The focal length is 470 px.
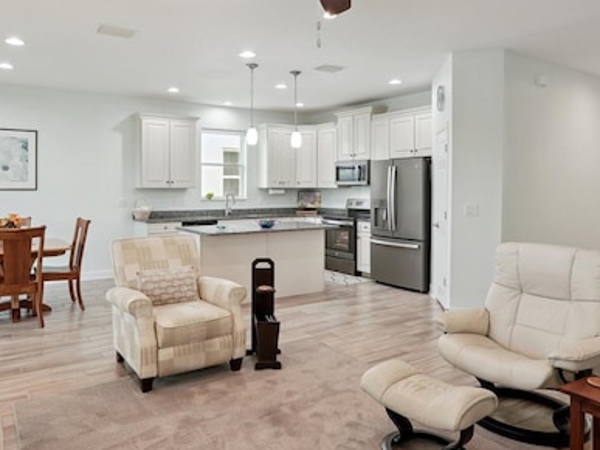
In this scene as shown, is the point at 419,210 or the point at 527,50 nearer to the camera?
the point at 527,50

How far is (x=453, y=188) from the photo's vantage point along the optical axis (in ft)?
17.0

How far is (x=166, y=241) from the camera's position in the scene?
12.1 ft

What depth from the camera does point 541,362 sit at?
271cm

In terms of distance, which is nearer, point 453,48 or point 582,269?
point 582,269

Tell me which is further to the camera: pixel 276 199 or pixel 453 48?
pixel 276 199

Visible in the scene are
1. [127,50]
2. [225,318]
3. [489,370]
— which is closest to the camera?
[489,370]

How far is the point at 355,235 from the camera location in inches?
293

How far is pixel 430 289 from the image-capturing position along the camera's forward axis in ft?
20.6

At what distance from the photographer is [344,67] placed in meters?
5.47

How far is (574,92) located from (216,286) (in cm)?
484

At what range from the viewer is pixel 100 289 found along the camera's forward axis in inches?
239

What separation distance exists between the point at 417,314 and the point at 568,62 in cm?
324

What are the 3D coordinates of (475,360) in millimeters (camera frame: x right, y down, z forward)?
(969, 759, 2839)

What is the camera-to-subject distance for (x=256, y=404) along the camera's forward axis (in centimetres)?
301

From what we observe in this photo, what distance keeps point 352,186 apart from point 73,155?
178 inches

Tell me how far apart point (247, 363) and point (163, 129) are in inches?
178

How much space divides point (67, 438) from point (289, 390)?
1.40m

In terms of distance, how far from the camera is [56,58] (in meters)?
4.70

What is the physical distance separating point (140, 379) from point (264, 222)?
10.00ft

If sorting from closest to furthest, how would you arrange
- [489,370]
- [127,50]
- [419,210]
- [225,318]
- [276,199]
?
[489,370] → [225,318] → [127,50] → [419,210] → [276,199]

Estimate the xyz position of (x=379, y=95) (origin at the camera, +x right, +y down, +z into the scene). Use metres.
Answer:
(1.16, -1.97, 7.22)

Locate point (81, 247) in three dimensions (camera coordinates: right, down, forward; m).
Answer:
(-2.46, 0.25, 5.02)
